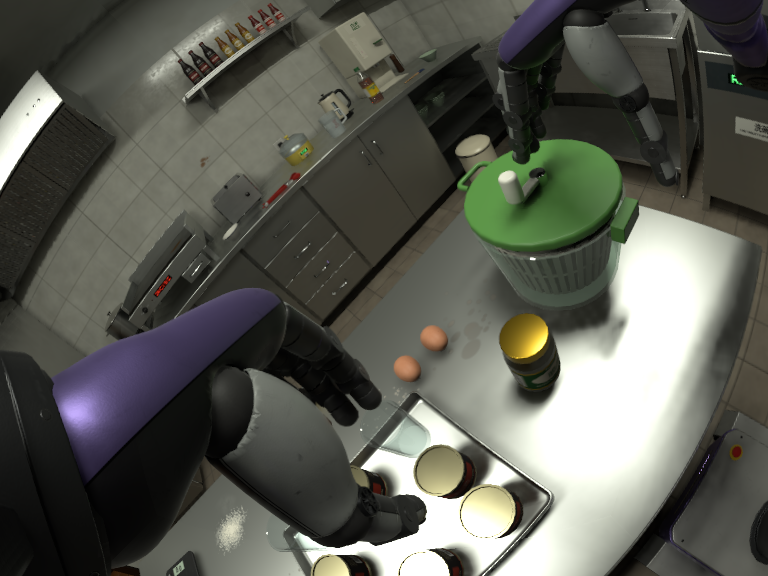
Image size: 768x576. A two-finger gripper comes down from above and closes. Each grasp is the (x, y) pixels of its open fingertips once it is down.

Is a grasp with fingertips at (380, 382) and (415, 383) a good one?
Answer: No

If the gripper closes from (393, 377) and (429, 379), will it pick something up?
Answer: Yes

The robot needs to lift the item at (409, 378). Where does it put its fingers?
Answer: [[400, 386], [424, 359]]

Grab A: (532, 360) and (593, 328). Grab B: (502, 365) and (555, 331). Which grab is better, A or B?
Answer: B

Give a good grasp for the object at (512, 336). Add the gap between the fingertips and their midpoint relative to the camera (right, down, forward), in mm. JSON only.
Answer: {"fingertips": [[498, 362], [560, 333]], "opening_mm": 90, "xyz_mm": [188, 78, 402]}

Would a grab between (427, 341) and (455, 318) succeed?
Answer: No

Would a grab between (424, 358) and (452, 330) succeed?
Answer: Yes

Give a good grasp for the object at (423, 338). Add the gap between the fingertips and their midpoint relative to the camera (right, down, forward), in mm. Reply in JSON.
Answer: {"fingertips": [[424, 355], [451, 331]], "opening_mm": 63, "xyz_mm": [94, 97, 576]}

